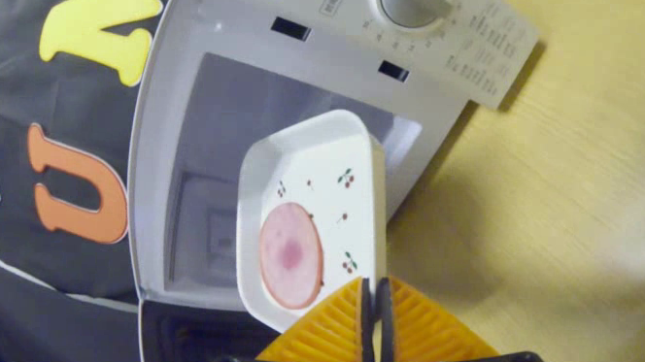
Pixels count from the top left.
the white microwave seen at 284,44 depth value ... 17.5 cm
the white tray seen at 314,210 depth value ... 20.3 cm
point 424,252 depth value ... 27.7 cm
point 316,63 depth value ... 19.0 cm
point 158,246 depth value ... 24.3 cm
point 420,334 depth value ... 9.3 cm
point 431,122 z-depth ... 24.3 cm
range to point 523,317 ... 16.9 cm
